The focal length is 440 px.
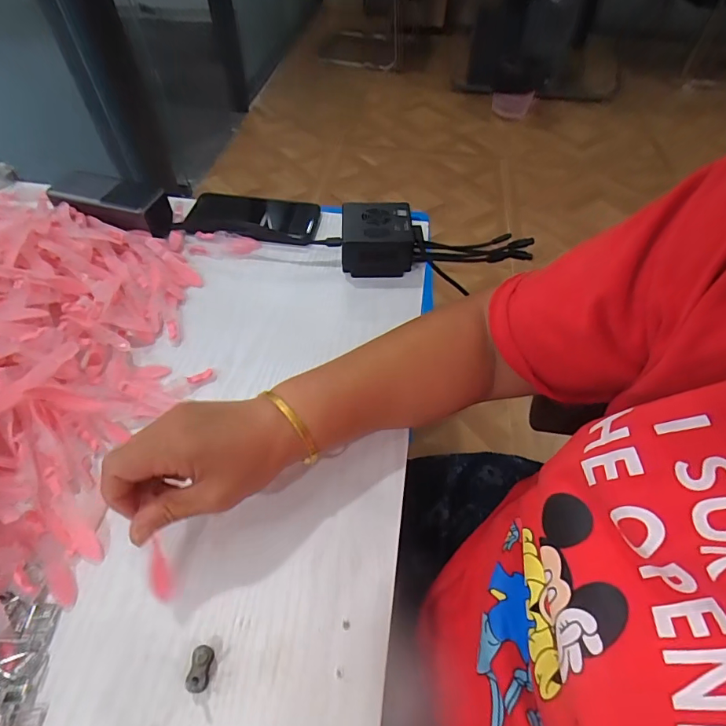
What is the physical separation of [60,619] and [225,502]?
0.467 ft

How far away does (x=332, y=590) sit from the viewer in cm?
30.4

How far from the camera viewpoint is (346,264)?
488mm

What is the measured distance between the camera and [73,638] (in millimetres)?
287

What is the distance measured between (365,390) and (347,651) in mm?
174

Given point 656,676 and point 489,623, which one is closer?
point 656,676

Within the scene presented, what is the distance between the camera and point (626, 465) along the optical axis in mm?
239

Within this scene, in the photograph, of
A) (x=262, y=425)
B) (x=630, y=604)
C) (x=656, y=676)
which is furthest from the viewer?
(x=262, y=425)

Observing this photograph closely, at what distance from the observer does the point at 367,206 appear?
499mm

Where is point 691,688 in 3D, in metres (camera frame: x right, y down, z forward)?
(0.146, 0.145, 0.195)

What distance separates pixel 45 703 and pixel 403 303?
0.41 meters

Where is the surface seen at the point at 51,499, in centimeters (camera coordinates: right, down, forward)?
(-22.9, 10.0, 32.3)

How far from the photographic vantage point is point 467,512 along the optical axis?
0.47 metres

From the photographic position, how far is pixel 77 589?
304 mm

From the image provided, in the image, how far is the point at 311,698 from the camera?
0.880 ft

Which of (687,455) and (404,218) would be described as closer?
(687,455)

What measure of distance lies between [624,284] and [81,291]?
1.573ft

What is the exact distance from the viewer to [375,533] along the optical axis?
1.069ft

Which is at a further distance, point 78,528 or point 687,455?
point 78,528

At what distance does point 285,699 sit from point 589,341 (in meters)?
0.29

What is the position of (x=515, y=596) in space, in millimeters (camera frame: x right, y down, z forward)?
(120, 184, 347)

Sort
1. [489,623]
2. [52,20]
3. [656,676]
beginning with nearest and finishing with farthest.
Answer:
[656,676] < [489,623] < [52,20]

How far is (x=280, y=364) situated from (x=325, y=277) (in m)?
0.13
